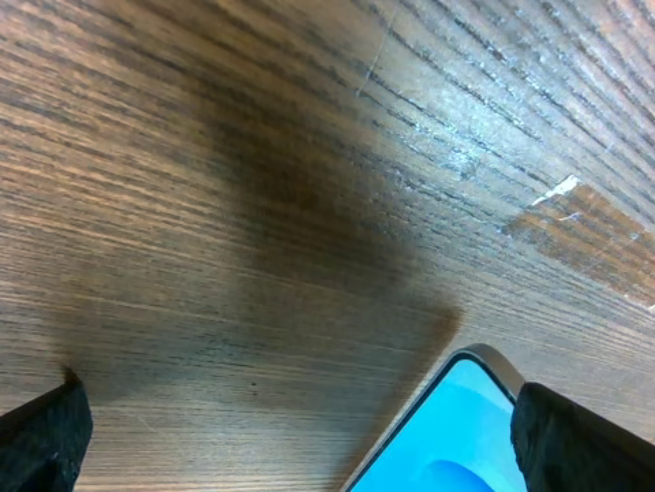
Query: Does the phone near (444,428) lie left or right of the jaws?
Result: Right
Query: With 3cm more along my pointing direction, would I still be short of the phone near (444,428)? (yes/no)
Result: No
